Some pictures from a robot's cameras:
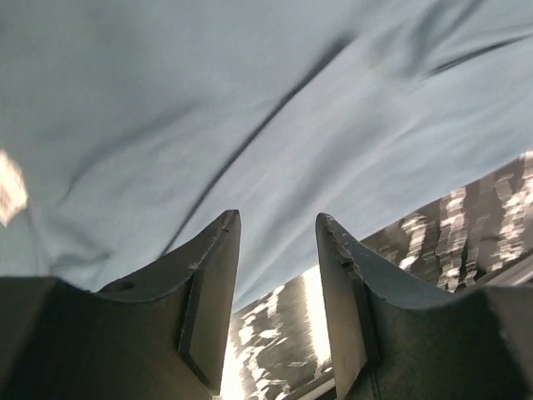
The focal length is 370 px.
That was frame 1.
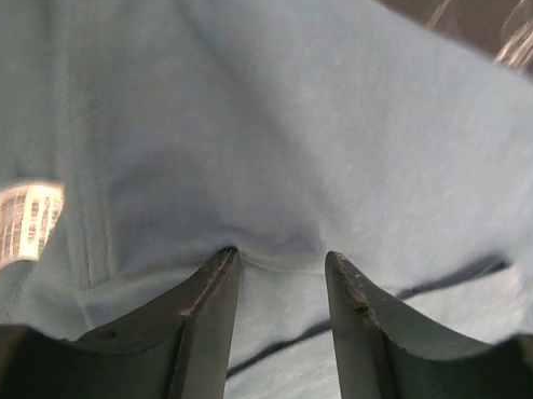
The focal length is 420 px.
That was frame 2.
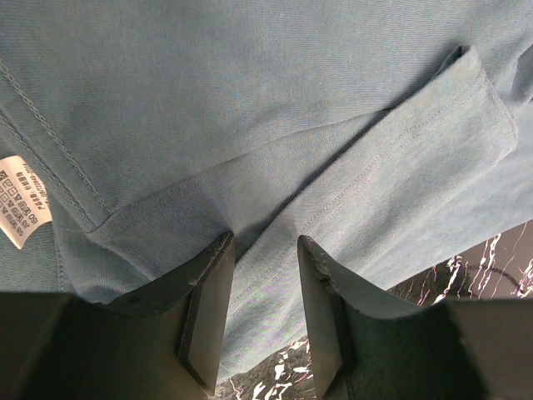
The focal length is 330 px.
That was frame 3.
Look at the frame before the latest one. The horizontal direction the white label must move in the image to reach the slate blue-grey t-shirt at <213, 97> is right.
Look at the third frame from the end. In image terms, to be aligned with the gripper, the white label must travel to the right.
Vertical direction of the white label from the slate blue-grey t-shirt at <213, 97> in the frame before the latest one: down
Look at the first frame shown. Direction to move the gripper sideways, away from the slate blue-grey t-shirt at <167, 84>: right.
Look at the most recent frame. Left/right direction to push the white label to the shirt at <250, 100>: right.
